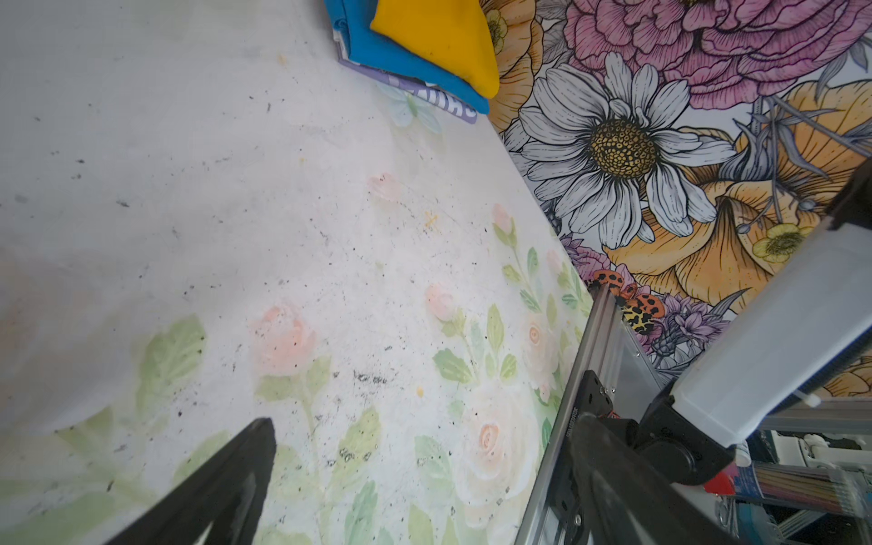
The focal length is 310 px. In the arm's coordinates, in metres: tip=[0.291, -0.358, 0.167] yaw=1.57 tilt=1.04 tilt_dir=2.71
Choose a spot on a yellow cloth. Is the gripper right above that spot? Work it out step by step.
Yellow cloth: pixel (443, 31)
Spot straight below the gripper: (286, 426)
Gap right in the image: about 0.078 m
Gap up in the image: about 0.369 m
Image right, in the arm's axes = (cos(yaw), sin(yaw)) = (cos(1.57), sin(1.57)) = (0.001, 1.000)
Image up, in the arm's axes = (-sin(yaw), cos(yaw)) = (-1.000, 0.001)
Move = gap right * image right + gap up * image up = 0.078 * (0.001, 1.000) + 0.369 * (-1.000, 0.001) = (-0.369, 0.078) m
New position = tip + move = (0.291, -0.358) + (-0.369, 0.078) = (-0.078, -0.280) m
Length of the move = sqrt((-0.369)^2 + 0.078^2) = 0.377 m
Lined up (within 0.02 m)? 0.377 >= 0.02, so no
